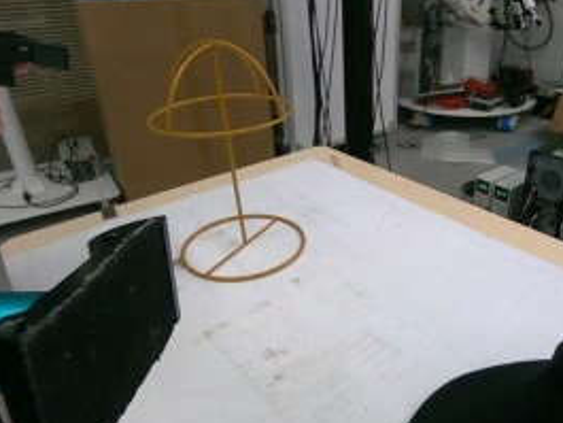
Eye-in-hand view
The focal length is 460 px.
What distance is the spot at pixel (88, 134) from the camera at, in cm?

263.9 cm.

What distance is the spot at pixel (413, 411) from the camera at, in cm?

35.9 cm.

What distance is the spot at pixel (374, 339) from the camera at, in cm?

43.6 cm.

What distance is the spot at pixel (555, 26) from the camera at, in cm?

307.7 cm.

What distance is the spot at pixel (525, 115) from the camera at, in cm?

314.3 cm.

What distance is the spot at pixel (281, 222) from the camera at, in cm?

66.3 cm.

